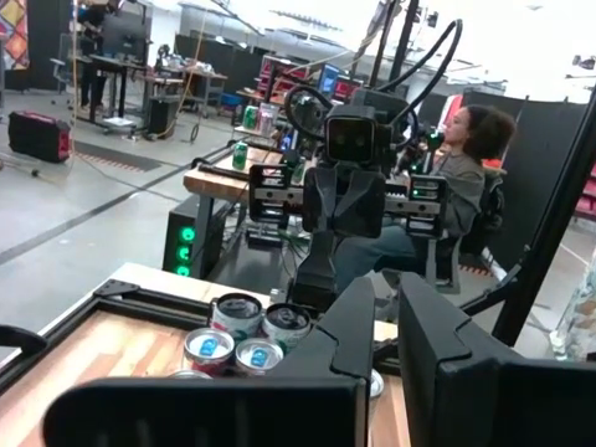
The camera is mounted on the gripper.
Query: So how far away from us is the point at <16, 142> in this picture? Give it in feet. Leave out the unit.
Result: 13.7
Query: Is the distance from the camera to the point at <205, 241> greater than the distance to the point at <29, 396>? Yes or no?
Result: Yes
Query: How far is the point at <27, 35> located from the point at <16, 142>? Give it in feet. Leave out the unit.
Result: 6.6
Query: Between the point at <27, 35> and the point at <180, 323>, which is nearer the lens?
Result: point at <180, 323>
Query: So how far away from us is the point at <65, 230> in this picture? Give it in feet. Leave out the unit.
Result: 9.7
